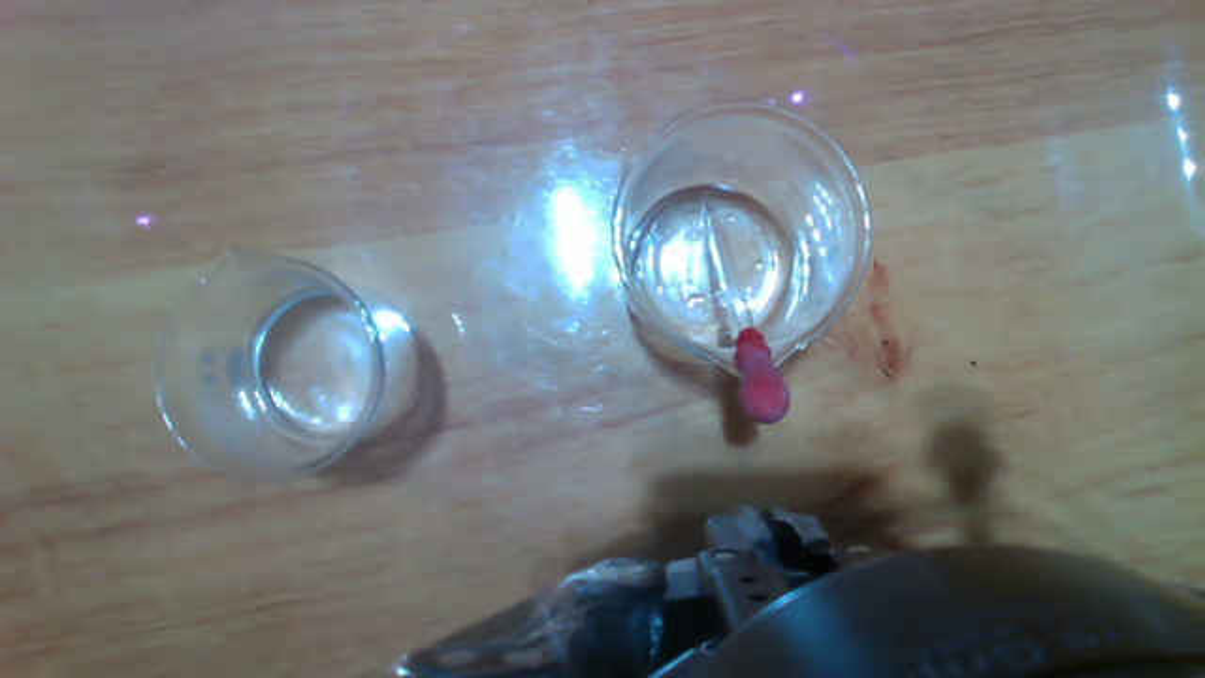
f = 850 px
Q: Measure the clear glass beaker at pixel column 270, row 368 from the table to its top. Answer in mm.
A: 29
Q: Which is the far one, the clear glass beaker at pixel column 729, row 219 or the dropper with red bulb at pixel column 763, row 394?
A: clear glass beaker
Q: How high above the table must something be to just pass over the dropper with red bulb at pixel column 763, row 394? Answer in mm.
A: 126
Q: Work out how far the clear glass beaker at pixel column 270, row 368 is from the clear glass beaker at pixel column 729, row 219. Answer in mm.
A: 201
